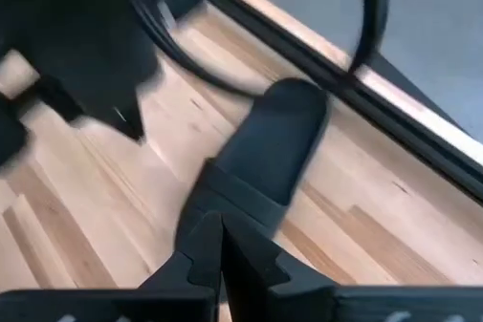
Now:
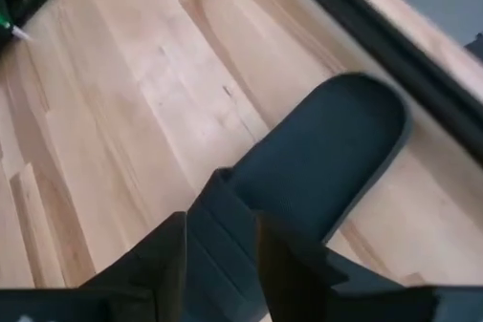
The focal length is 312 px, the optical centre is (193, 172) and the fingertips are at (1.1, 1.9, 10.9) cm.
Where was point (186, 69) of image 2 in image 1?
[160, 92]
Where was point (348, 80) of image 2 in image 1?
[284, 85]
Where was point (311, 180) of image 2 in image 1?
[274, 154]
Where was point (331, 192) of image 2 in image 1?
[290, 159]
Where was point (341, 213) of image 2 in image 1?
[297, 176]
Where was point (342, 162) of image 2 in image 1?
[293, 138]
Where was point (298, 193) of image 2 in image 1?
[268, 164]
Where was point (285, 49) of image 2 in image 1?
[234, 67]
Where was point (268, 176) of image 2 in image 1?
[244, 156]
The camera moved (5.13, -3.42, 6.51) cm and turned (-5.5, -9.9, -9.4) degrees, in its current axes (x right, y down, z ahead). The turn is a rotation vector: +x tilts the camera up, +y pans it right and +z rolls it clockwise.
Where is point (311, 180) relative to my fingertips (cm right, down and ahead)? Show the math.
In image 1: (274, 154)
Lens distortion: small
Corrected for the turn = (274, 154) rotated by (5.5, 9.9, 9.4) degrees = (340, 141)
Shift in y = 141 − 180 = -39 px
Pixels from centre = 141 − 172 = -31 px
Depth = (focal length × move down − pixels from centre × move ahead) ÷ shift = (312 × (-3.42) − (-31) × 6.51) ÷ (-39) = (-1067.04 − (-201.81)) ÷ (-39) = -865.23 ÷ (-39) = 22.2 cm
Right of the camera = (x − centre x) × depth ÷ focal length = (311 − 193) × 22.2 ÷ 312 = 8.4 cm
Down from the camera = (y − centre y) × depth ÷ focal length = (180 − 172) × 22.2 ÷ 312 = 0.6 cm
Offset = (right, down, depth) − fingertips = (8.4, 0.6, 22.2) − (1.1, 1.9, 10.9) = (7.3, -1.3, 11.3) cm
Between the fingers? no
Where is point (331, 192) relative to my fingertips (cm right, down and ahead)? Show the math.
In image 1: (290, 159)
Lens distortion: small
Corrected for the turn = (290, 159) rotated by (5.5, 9.9, 9.4) degrees = (357, 149)
Shift in y = 149 − 192 = -43 px
Pixels from centre = 149 − 172 = -23 px
Depth = (focal length × move down − pixels from centre × move ahead) ÷ shift = (312 × (-3.42) − (-23) × 6.51) ÷ (-43) = (-1067.04 − (-149.73)) ÷ (-43) = -917.31 ÷ (-43) = 21.3 cm
Right of the camera = (x − centre x) × depth ÷ focal length = (331 − 193) × 21.3 ÷ 312 = 9.4 cm
Down from the camera = (y − centre y) × depth ÷ focal length = (192 − 172) × 21.3 ÷ 312 = 1.4 cm
Offset = (right, down, depth) − fingertips = (9.4, 1.4, 21.3) − (1.1, 1.9, 10.9) = (8.3, -0.5, 10.4) cm
Between the fingers? no
